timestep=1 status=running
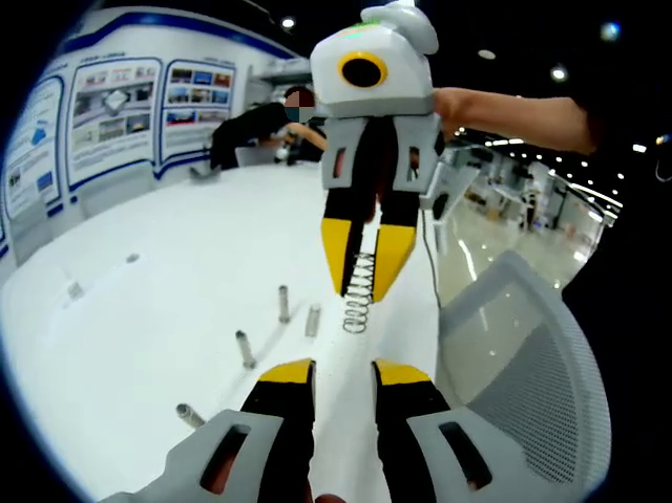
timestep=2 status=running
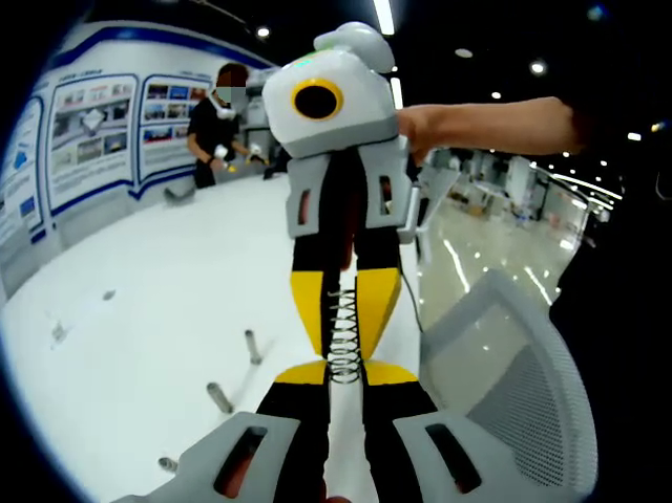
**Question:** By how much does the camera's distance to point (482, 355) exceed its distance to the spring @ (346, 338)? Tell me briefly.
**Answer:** Something like 11.6cm.

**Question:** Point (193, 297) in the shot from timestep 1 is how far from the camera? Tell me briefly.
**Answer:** Somewhere near 29.0cm.

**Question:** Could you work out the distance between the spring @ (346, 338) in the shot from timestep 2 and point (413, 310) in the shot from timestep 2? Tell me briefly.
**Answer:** About 30.8cm apart.

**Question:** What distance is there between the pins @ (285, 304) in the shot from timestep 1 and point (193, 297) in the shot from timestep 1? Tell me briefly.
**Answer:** About 15.9cm, straight-line.

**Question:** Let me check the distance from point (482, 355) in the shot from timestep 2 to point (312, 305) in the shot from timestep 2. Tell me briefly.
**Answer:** Roughly 25.9cm in a straight line.

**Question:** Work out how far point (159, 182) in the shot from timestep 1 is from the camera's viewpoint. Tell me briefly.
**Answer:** Looks like 157.2cm.

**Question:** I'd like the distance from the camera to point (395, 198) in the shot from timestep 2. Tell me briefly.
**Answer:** Point (395, 198) in the shot from timestep 2 sits about 11.4cm away.

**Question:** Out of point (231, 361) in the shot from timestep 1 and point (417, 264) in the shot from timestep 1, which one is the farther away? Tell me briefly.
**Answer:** I think point (417, 264) in the shot from timestep 1.

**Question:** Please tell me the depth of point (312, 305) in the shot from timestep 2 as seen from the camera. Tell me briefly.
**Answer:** 11.4cm.

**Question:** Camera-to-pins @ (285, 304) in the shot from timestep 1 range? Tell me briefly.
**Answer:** About 27.2cm from the camera.

